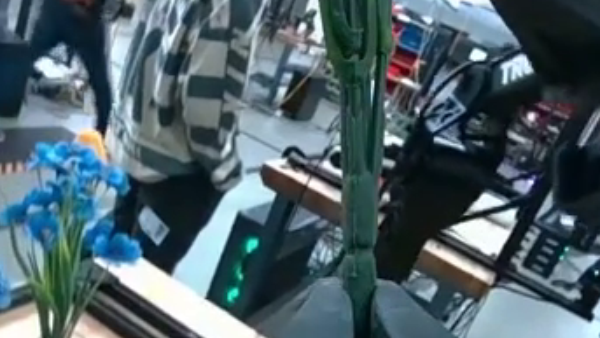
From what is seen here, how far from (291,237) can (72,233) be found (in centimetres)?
161.8

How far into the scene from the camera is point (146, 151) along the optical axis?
144.3cm

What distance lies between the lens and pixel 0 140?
3.25 m

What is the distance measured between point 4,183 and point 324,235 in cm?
167.3

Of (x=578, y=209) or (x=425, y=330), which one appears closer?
(x=425, y=330)

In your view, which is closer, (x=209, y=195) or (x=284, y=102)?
(x=209, y=195)

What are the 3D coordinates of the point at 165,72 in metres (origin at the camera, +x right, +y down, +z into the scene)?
(-0.315, -0.223, 1.359)

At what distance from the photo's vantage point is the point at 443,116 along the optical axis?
0.51m

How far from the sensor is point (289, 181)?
183.2cm

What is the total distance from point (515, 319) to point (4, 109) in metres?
3.38

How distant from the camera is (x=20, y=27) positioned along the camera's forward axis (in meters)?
3.68

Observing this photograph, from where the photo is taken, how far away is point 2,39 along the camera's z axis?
336.4 centimetres

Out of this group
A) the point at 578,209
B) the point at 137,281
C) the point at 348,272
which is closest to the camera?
the point at 348,272

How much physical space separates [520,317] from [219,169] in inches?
104.65

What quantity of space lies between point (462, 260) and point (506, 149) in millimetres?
1259

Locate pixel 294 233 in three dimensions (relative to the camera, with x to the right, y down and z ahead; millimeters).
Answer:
(-18, 238, 2056)

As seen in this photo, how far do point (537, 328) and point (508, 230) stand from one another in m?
1.52

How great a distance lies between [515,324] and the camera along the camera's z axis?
3.31 metres

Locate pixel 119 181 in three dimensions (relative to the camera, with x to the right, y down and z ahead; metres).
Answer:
(-0.151, 0.011, 0.480)

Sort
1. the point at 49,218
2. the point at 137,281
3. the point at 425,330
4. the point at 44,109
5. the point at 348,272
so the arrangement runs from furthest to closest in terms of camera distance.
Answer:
the point at 44,109, the point at 137,281, the point at 49,218, the point at 348,272, the point at 425,330

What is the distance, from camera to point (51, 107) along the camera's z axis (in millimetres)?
4103

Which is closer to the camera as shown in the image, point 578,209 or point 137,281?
point 578,209

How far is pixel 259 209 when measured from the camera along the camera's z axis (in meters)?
2.36
